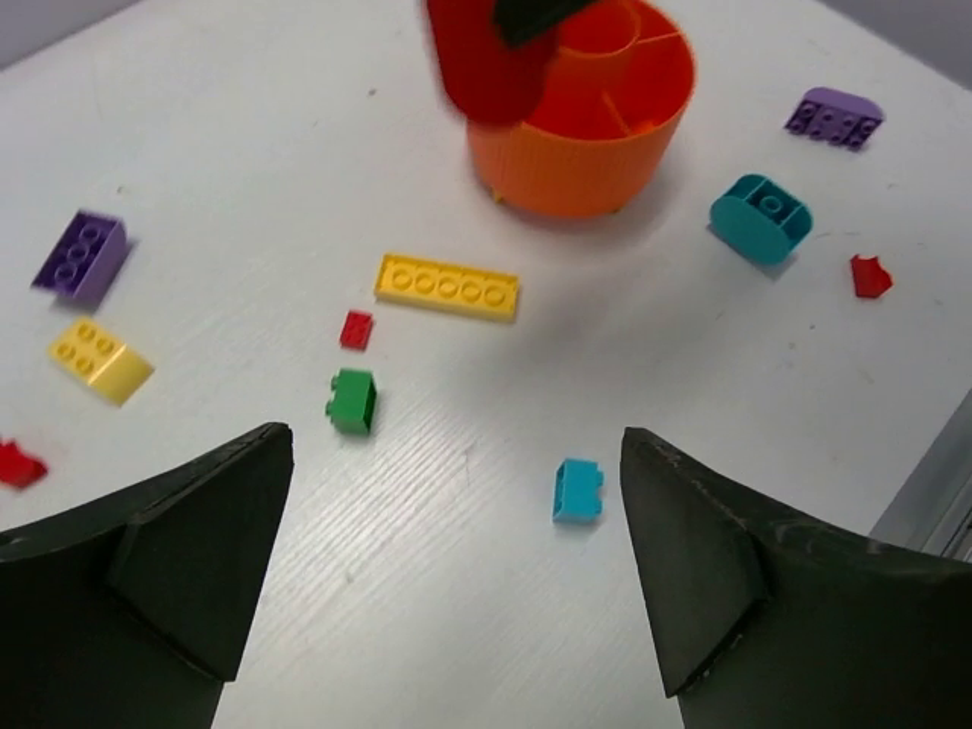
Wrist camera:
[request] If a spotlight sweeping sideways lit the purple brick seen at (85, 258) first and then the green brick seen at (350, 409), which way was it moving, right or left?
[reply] right
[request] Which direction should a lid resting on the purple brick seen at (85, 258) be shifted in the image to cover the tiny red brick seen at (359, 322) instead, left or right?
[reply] right
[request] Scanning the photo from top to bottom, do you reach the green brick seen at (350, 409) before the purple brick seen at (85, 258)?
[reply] no
